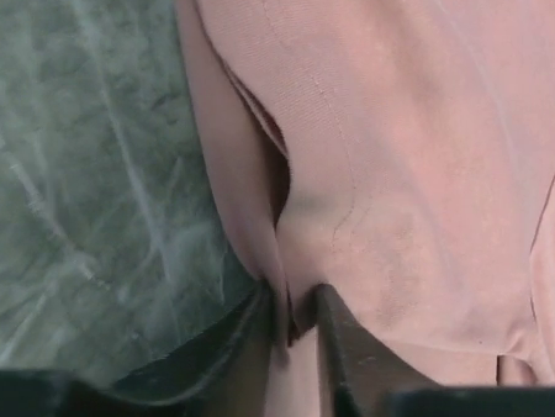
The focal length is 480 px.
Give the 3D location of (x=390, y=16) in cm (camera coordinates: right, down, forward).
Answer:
(3.4, -5.8, 14.6)

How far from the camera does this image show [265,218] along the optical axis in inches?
5.43

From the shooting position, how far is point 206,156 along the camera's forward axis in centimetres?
13.2

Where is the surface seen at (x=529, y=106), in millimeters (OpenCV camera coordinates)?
(103, -42, 192)

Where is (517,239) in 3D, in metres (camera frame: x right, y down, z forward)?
(0.101, 0.013, 0.196)

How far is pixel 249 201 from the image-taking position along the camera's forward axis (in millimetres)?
136

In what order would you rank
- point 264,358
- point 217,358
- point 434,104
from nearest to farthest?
point 217,358
point 264,358
point 434,104

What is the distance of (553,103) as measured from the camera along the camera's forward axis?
0.200 m

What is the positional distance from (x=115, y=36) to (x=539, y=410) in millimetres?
117

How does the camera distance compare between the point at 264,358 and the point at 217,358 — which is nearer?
the point at 217,358

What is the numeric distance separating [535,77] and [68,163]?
17.7 cm

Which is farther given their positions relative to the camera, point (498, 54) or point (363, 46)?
point (498, 54)

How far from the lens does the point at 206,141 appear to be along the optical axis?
131mm

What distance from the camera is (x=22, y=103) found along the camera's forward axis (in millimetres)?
111

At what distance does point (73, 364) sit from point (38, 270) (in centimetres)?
2.7

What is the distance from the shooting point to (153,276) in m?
0.133

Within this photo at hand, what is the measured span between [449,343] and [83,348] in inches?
5.06

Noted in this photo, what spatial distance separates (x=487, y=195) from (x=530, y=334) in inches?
3.05

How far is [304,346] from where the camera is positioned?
0.153 meters

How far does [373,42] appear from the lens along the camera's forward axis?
0.481ft

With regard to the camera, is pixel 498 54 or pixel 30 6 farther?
pixel 498 54

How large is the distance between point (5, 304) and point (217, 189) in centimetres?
5.8

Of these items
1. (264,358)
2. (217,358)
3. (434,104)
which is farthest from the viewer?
(434,104)
